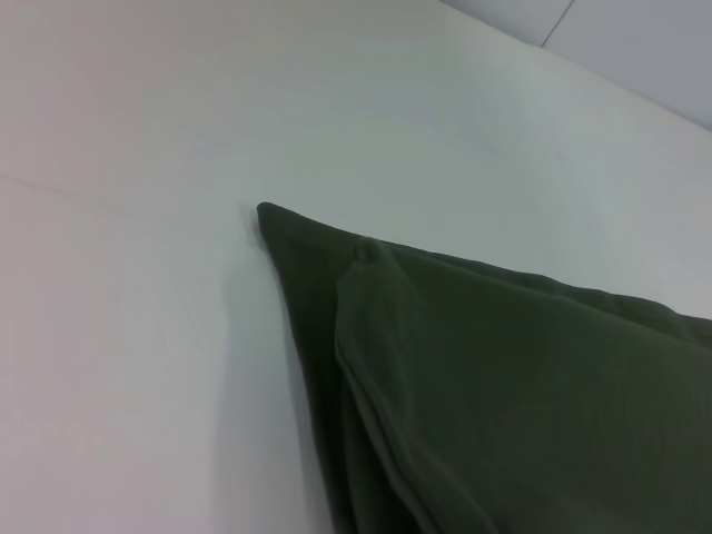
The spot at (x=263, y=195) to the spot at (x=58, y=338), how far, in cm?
14.5 centimetres
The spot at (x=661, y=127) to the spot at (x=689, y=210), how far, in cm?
26.4 centimetres
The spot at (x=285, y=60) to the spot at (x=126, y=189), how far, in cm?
22.2 centimetres
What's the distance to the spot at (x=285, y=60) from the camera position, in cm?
48.3 centimetres
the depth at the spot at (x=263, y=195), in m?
0.347 metres
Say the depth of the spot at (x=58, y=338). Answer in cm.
22.8 centimetres
